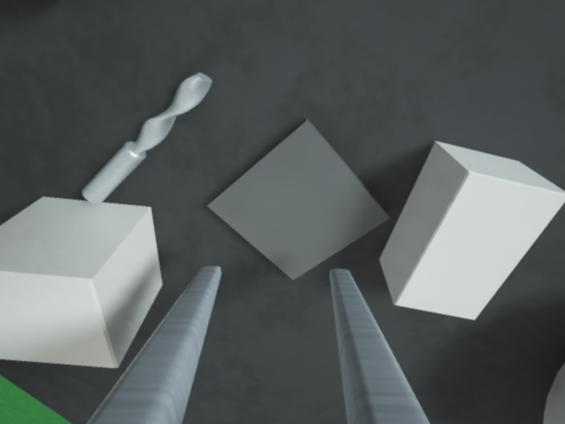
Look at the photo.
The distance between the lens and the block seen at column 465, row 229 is 10.8 centimetres.
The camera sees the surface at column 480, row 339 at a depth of 18.0 centimetres.
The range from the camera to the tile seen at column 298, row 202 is 13.5 centimetres.
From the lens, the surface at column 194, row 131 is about 12.6 centimetres away.
